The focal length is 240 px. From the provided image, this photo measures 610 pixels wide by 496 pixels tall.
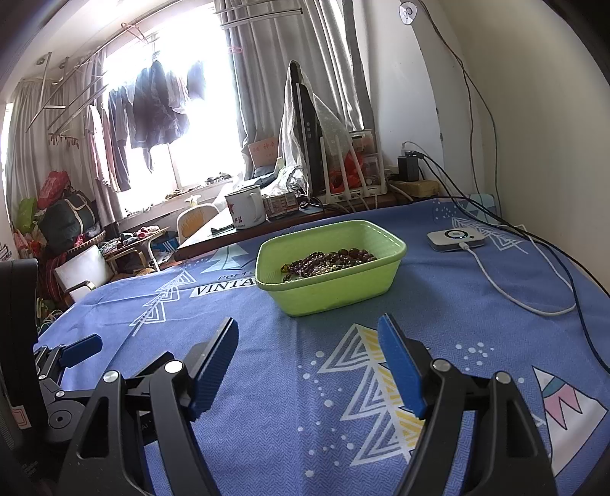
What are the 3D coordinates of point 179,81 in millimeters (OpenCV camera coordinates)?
(-847, -1187, 1043)

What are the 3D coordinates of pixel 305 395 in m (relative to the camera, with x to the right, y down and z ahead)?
(-0.001, 0.106, 0.162)

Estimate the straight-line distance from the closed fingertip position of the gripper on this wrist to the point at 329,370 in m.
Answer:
0.079

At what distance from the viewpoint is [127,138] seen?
3.707 ft

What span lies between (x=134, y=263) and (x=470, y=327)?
2.050 metres

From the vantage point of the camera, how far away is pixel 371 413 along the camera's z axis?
0.136 meters

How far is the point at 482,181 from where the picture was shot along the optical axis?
0.461 meters

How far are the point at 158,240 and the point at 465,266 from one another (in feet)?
7.187

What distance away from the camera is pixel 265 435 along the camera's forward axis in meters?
0.133

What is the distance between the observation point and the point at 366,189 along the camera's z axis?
563 mm

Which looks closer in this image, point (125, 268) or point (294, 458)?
point (294, 458)

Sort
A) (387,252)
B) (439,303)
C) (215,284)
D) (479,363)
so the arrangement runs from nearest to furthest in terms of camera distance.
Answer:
(479,363) < (439,303) < (387,252) < (215,284)

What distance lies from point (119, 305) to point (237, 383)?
389mm

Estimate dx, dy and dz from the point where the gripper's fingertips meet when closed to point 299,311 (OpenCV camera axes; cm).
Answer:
(-1.0, 2.1, 12.7)

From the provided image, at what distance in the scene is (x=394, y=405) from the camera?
0.449 feet

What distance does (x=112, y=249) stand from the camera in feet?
4.614

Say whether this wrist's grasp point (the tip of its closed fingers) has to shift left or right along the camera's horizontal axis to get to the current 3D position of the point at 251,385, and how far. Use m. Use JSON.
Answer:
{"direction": "left", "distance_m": 0.049}

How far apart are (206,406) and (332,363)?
138 millimetres

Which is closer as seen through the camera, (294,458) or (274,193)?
(294,458)

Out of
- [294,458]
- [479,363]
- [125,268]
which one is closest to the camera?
[294,458]

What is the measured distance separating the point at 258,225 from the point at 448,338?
46.2 centimetres

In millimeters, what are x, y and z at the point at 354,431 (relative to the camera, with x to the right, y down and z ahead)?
(32, 116, 126)

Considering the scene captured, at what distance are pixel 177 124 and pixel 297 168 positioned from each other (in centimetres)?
141.0

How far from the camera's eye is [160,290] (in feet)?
1.333

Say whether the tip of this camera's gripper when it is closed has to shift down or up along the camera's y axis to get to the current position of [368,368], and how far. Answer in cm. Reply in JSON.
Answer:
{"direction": "down", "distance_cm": 5.3}

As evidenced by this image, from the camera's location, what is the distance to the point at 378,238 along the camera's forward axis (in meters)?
0.321

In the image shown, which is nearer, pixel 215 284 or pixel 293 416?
pixel 293 416
